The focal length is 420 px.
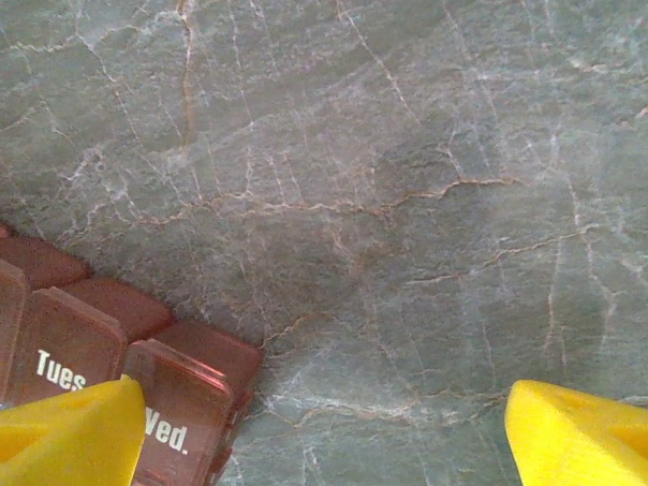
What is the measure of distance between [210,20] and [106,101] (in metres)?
0.037

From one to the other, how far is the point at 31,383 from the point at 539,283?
0.126m

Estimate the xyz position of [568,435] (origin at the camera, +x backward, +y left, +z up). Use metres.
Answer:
(-0.071, -0.042, -0.033)

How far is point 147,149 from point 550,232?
0.336ft

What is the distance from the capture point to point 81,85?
0.114m

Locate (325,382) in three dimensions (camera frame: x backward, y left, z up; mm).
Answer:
(-111, 0, -37)

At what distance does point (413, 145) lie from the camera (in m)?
0.096

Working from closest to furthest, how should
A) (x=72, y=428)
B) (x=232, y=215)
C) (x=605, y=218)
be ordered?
1. (x=72, y=428)
2. (x=605, y=218)
3. (x=232, y=215)

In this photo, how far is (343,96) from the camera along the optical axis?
98mm

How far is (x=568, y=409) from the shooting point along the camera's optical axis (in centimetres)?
7.5

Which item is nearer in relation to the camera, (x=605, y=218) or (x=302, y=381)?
(x=605, y=218)

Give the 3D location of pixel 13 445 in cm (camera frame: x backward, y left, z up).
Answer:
(-7.0, 5.3, -3.4)

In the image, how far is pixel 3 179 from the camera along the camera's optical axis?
0.125 metres

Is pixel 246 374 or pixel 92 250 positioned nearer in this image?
pixel 246 374

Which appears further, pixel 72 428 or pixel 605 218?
pixel 605 218

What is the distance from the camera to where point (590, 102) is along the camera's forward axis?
0.087 metres

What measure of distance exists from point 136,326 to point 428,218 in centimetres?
7.4

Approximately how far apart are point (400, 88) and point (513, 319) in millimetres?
59

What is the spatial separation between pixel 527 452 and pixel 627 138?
68 millimetres

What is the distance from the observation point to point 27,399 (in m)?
0.107

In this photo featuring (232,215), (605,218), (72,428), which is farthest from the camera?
(232,215)

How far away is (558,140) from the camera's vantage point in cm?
8.9

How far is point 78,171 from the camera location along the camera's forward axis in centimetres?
11.9
